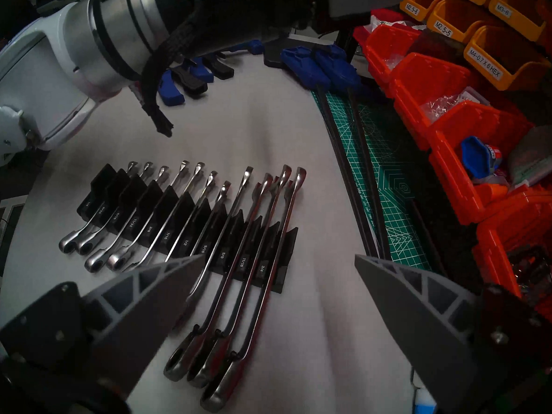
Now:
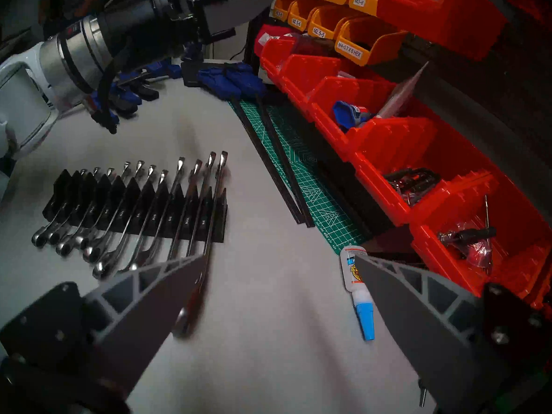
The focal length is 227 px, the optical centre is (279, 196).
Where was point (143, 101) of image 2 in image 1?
[215, 79]
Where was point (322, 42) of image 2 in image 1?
[450, 43]
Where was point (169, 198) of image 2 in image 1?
[226, 221]
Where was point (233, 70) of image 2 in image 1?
[325, 54]
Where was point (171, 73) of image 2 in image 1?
[250, 48]
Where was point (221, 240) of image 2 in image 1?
[280, 290]
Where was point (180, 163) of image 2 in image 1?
[247, 175]
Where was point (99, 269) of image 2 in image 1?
hidden
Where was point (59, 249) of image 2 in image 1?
[89, 265]
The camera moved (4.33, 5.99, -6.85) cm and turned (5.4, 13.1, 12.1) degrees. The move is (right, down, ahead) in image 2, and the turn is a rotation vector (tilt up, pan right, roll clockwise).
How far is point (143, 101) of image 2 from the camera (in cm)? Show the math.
Match in image 1: (215, 79)
Lens distortion: too large to triangulate
Depth by eye ≈ 44.2 cm
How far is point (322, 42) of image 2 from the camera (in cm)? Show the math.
Match in image 1: (450, 43)
Lens distortion: too large to triangulate
Depth by eye ≈ 37.1 cm
